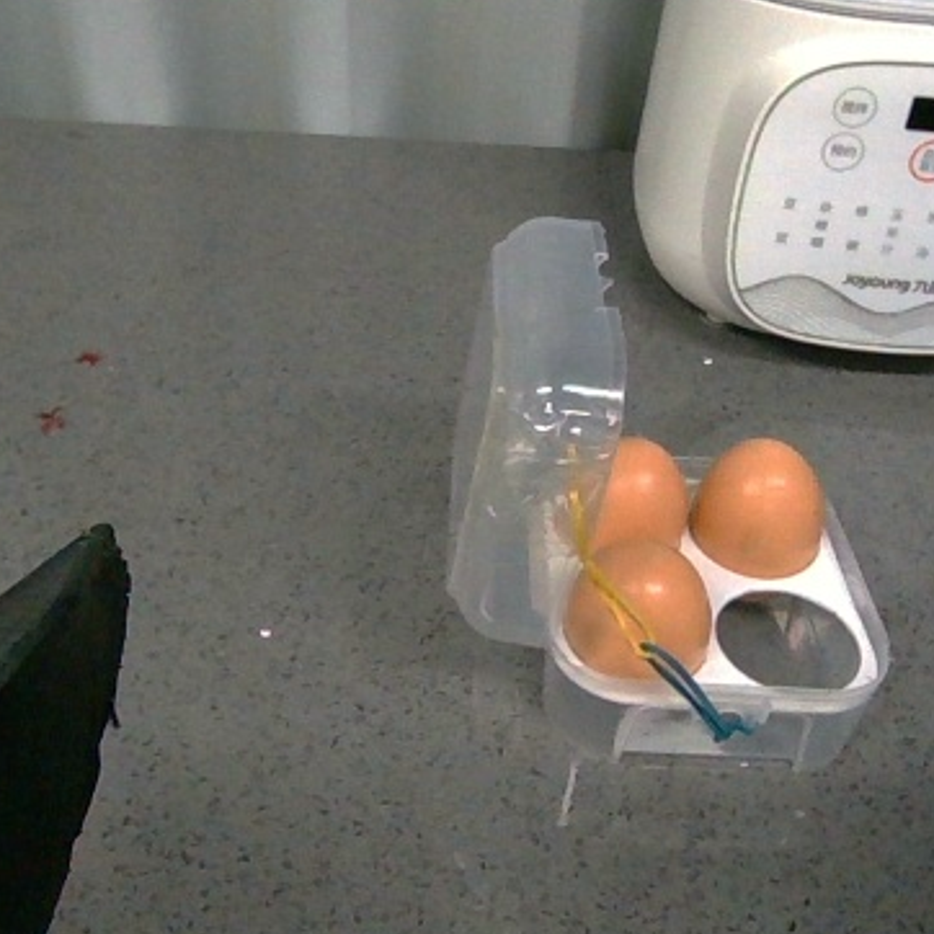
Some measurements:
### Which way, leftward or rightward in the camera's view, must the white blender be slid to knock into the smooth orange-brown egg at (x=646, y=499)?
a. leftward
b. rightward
a

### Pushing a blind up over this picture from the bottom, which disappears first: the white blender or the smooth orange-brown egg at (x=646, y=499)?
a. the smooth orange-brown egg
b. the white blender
a

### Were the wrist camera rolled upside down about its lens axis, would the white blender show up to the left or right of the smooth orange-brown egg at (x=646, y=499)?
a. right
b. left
b

